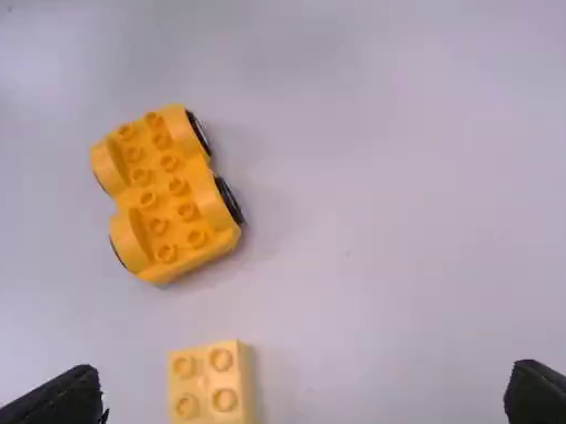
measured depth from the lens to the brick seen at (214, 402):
6.6 inches
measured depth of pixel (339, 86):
9.7 inches
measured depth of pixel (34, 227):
9.7 inches
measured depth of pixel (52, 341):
8.4 inches
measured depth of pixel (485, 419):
6.4 inches
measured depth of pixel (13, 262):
9.4 inches
